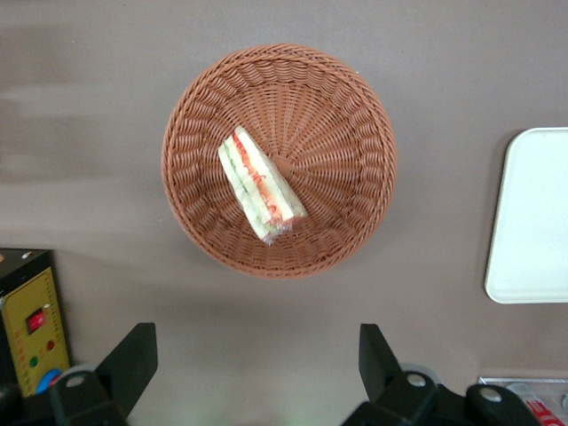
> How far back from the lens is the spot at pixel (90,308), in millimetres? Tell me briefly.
In this image, the depth of the spot at pixel (90,308) is roughly 553 mm.
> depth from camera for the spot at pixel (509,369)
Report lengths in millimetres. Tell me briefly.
The range from the camera to the spot at pixel (509,369) is 581 mm.
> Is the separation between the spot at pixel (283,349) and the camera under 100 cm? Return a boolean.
true
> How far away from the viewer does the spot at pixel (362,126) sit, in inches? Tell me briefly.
Relative to the camera, the spot at pixel (362,126) sits at a depth of 17.2 in.
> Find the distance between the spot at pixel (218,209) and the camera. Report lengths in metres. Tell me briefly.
The spot at pixel (218,209) sits 0.489 m from the camera.
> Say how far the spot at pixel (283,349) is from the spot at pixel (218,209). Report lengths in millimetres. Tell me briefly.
The spot at pixel (283,349) and the spot at pixel (218,209) are 261 mm apart.
